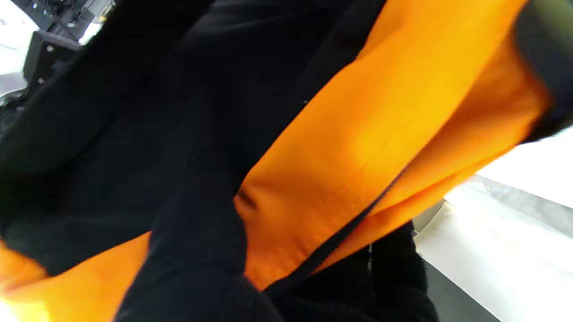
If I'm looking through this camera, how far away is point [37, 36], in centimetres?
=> 17.8 centimetres.
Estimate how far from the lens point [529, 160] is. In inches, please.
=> 11.2 inches.
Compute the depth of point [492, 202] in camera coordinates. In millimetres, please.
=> 517 millimetres.
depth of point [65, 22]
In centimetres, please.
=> 82.9 centimetres.
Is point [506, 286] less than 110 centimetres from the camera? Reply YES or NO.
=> YES.
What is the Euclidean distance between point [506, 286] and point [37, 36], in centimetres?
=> 74.1 centimetres.
